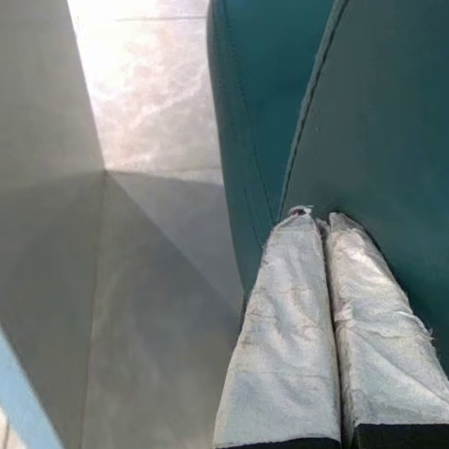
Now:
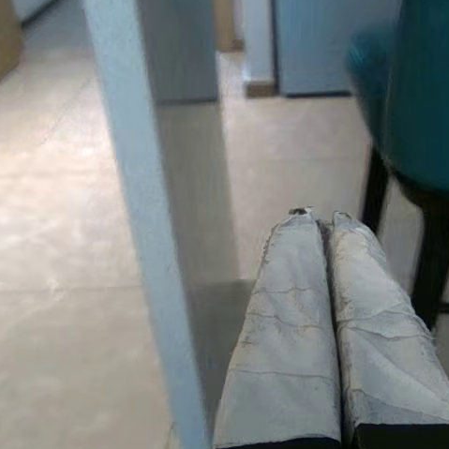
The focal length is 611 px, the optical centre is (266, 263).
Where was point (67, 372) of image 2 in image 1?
out of view
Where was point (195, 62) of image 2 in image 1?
out of view
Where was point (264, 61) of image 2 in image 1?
out of view
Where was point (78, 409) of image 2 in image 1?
out of view
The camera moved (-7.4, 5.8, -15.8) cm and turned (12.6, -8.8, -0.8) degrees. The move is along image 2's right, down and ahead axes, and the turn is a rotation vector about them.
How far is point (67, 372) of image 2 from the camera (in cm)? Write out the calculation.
In image 1: out of view, so can't triangulate
Depth ≈ 121.7 cm
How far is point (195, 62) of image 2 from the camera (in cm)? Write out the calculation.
In image 1: out of view, so can't triangulate
Depth ≈ 77.9 cm
